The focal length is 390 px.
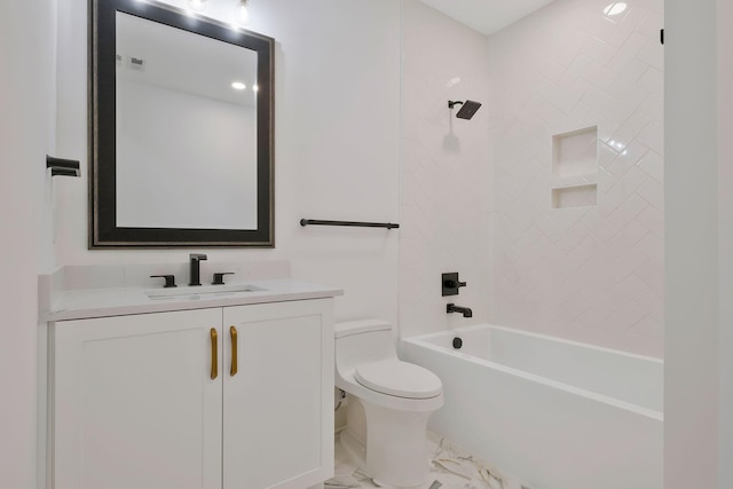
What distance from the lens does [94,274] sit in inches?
59.6

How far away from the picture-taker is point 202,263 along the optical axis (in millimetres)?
1740

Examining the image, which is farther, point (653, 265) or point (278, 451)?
point (653, 265)

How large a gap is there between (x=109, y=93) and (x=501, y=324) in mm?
2661

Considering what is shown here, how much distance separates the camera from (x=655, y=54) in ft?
6.64

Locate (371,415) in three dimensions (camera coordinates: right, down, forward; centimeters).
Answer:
(2, 80, 180)

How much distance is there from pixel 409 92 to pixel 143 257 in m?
1.79

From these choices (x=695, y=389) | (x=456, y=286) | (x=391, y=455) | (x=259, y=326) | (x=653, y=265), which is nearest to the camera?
(x=695, y=389)

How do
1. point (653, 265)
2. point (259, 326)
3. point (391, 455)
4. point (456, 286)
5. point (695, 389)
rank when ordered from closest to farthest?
point (695, 389), point (259, 326), point (391, 455), point (653, 265), point (456, 286)

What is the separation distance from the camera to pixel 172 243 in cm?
168

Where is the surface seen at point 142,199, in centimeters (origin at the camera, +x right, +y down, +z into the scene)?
(-94, -19, 162)

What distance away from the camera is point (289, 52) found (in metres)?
1.99

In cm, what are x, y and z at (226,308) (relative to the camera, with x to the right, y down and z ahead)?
(-49, 22, 135)

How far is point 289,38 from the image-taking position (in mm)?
1992

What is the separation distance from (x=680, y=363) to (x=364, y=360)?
1.55m

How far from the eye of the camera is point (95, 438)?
1.13m

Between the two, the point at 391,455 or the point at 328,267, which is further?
the point at 328,267

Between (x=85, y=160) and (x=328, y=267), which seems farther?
(x=328, y=267)

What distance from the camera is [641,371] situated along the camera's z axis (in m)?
2.04

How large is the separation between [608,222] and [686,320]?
1.84 metres

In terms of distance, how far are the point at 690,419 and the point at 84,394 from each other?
1433 millimetres

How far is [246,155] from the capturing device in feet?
6.15

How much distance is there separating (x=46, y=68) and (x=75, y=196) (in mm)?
510
